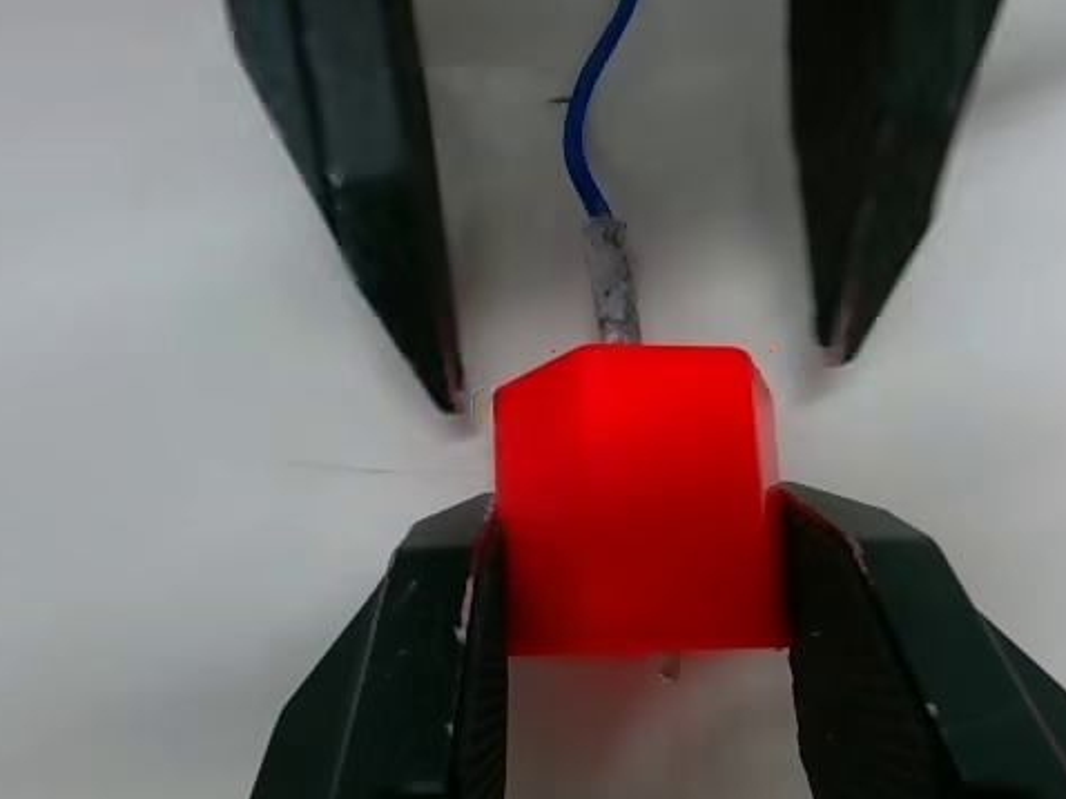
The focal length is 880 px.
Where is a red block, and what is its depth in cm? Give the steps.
Position in the image: (636, 449)
Edge pixels: (632, 346), (645, 653)
Span in pixels = sqrt((645 - 632)^2 + (653 - 346)^2) = 307 px
Actual span ≈ 3.0 cm
Depth = focal length * actual span / span in pixels = 880 * 3.0 / 307 = 8.6 cm
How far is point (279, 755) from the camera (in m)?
0.063
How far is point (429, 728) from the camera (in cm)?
6.1
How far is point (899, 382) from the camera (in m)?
0.115
